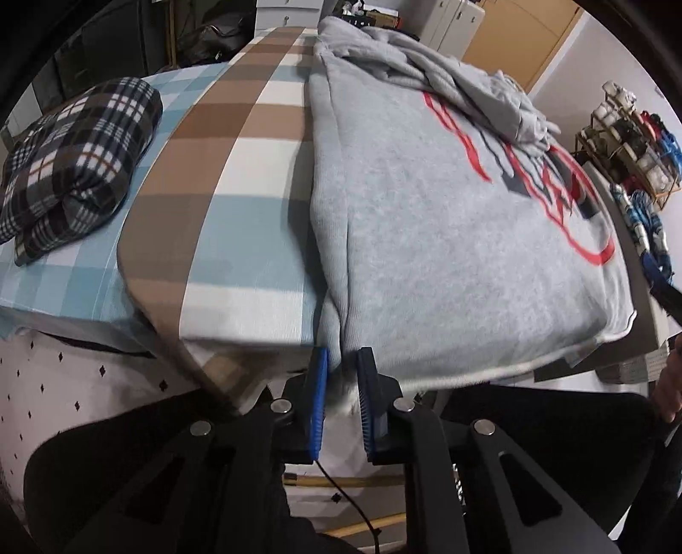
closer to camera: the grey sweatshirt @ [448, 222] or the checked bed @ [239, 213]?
the checked bed

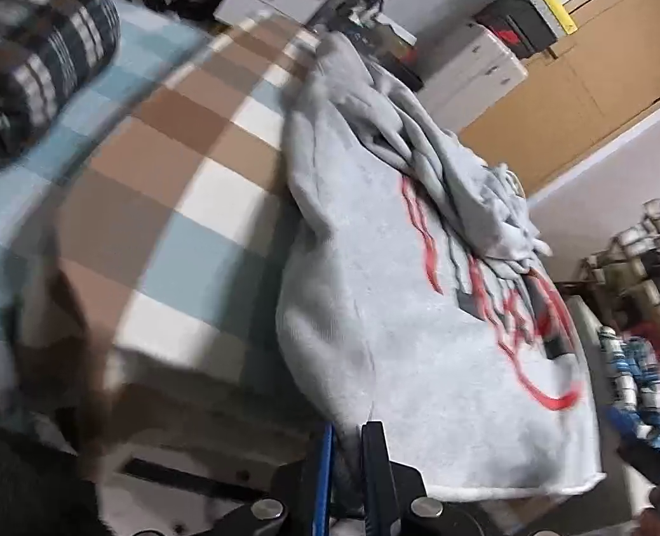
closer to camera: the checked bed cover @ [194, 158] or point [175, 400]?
point [175, 400]

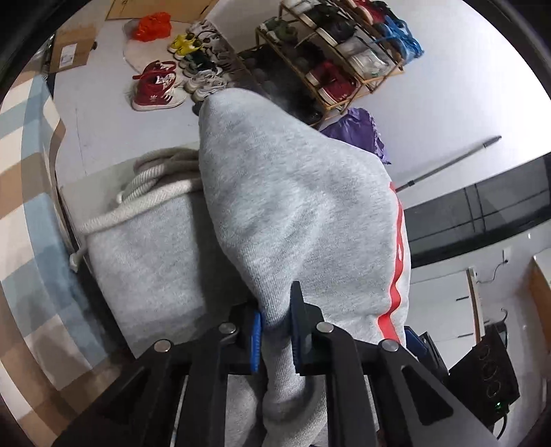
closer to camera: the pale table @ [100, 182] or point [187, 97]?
the pale table @ [100, 182]

